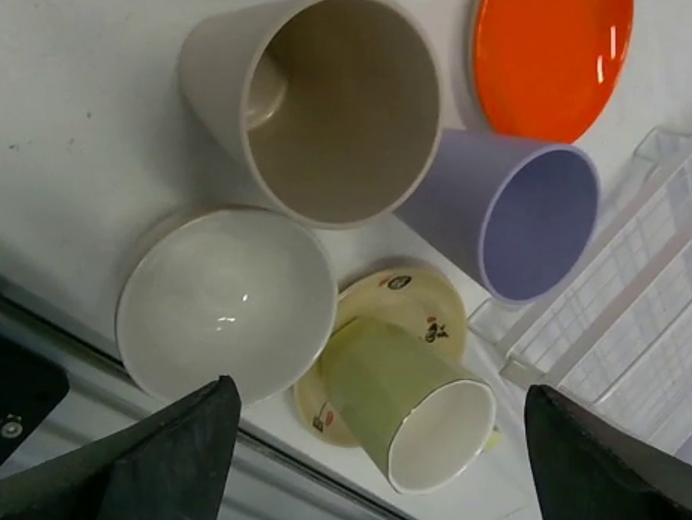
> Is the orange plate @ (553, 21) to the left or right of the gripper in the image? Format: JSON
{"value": "right"}
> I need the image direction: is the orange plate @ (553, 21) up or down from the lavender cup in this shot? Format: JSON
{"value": "up"}
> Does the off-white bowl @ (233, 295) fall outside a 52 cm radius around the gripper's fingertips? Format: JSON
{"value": false}
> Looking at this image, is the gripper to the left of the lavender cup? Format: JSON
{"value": true}
